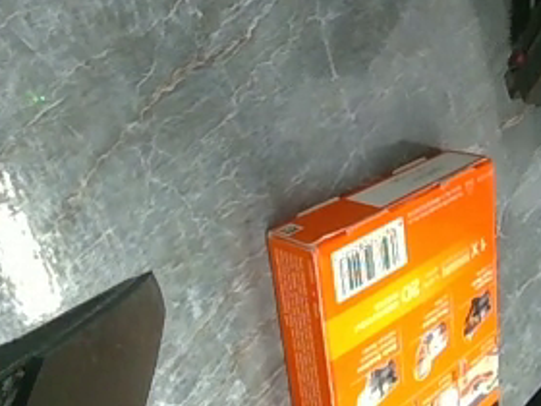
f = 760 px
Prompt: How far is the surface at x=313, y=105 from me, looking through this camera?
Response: 25.9 cm

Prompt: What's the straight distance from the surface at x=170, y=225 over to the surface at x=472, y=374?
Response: 15.5 cm

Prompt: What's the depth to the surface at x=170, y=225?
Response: 23.0 cm

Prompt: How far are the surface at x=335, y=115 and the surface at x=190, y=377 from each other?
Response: 10.1 cm

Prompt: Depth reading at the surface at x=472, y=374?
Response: 31.3 cm

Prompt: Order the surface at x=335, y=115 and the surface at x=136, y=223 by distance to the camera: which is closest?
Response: the surface at x=136, y=223

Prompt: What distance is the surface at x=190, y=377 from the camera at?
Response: 24.7 cm

